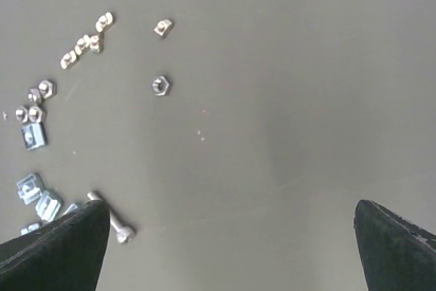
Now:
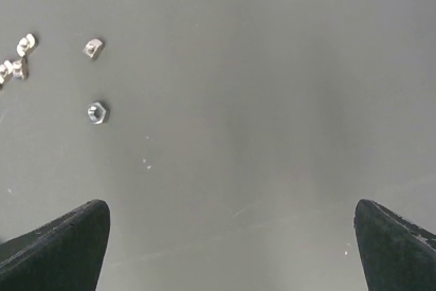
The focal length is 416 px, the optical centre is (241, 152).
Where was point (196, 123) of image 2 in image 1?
[250, 100]
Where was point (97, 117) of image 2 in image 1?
[161, 90]
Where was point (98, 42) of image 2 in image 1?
[169, 22]
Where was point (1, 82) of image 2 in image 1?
[79, 53]
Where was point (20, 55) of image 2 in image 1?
[98, 31]
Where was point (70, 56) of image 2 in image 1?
[142, 34]
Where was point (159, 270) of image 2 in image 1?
[202, 235]
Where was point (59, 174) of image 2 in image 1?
[121, 139]
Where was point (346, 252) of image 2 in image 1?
hidden
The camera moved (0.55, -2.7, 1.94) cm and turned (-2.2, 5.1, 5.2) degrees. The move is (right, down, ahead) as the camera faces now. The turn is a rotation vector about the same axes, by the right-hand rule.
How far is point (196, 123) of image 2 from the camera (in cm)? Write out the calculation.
In image 1: (250, 100)
Lens distortion: small
Corrected for the turn = (250, 100) rotated by (2.2, -5.1, -5.2) degrees = (207, 85)
Disparity in y = 85 - 123 = -38 px
Pixels from centre = 85 - 152 = -67 px
Depth = (focal length * move down - pixels from centre * move ahead) / disparity = (416 * (-2.7) - (-67) * 1.94) / (-38) = (-1123.2 - (-129.98)) / (-38) = -993.22 / (-38) = 26.1 cm
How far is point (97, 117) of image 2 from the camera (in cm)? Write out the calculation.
In image 1: (161, 90)
Lens distortion: small
Corrected for the turn = (161, 90) rotated by (2.2, -5.1, -5.2) degrees = (115, 81)
Disparity in y = 81 - 117 = -36 px
Pixels from centre = 81 - 152 = -71 px
Depth = (focal length * move down - pixels from centre * move ahead) / disparity = (416 * (-2.7) - (-71) * 1.94) / (-36) = (-1123.2 - (-137.74)) / (-36) = -985.46 / (-36) = 27.4 cm
